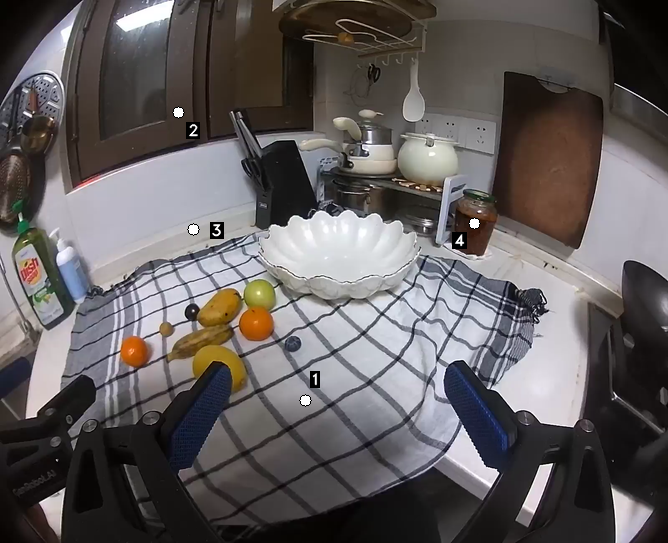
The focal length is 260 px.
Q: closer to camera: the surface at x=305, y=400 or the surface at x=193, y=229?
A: The surface at x=305, y=400
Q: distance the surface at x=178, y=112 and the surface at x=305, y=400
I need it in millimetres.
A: 677 mm
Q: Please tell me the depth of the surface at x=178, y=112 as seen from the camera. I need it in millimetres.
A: 432 mm
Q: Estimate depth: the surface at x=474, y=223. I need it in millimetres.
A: 503 mm
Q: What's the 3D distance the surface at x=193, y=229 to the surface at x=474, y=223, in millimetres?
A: 682 mm
